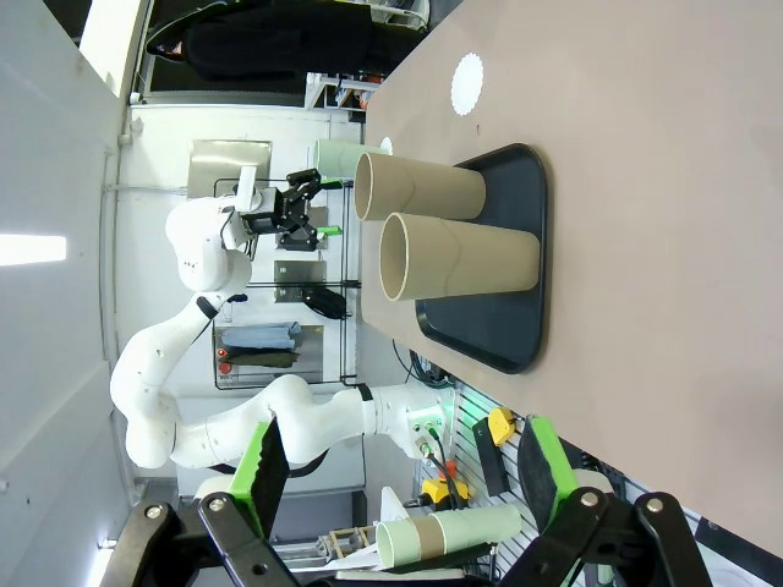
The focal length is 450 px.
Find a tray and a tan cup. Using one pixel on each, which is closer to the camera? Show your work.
Tray: at (496, 329), depth ≈ 54.3 cm
Tan cup: at (433, 257), depth ≈ 39.8 cm
Depths: 39.8 < 54.3
Closer: tan cup
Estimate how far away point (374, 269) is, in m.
1.041
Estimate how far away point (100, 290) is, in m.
3.386
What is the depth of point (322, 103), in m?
3.548
